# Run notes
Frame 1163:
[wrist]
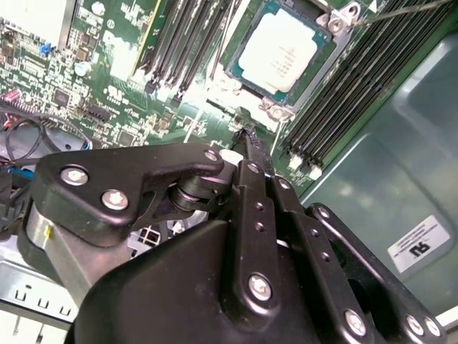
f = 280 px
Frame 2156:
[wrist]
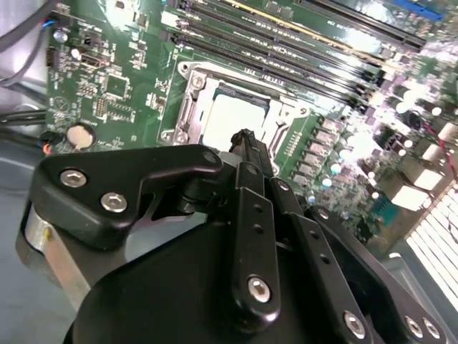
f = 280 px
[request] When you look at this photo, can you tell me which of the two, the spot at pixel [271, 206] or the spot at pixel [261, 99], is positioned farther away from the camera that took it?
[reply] the spot at pixel [261, 99]
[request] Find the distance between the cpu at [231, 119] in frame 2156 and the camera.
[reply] ~0.215 m
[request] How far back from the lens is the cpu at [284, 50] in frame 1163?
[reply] ~0.192 m
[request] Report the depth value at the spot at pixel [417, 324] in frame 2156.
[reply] ~0.080 m
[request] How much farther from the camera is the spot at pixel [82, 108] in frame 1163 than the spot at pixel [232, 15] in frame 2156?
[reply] 0.047 m
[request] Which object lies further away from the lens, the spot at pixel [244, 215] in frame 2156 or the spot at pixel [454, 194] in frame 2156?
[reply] the spot at pixel [454, 194] in frame 2156
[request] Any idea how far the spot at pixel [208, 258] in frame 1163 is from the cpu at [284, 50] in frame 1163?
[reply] ~0.164 m
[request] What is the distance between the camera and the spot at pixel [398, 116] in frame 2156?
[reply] ~0.219 m
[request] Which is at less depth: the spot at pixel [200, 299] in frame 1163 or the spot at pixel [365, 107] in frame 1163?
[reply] the spot at pixel [200, 299] in frame 1163
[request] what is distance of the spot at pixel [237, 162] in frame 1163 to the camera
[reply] ~0.144 m
